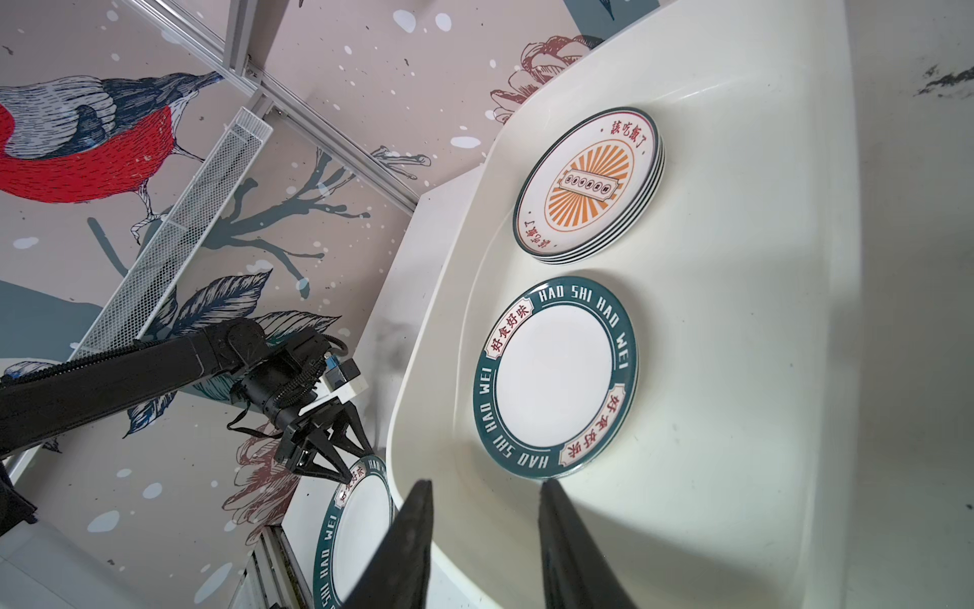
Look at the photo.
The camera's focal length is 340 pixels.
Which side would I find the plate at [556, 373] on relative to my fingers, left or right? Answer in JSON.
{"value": "right"}
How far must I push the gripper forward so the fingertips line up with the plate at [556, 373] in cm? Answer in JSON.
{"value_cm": 20.7}
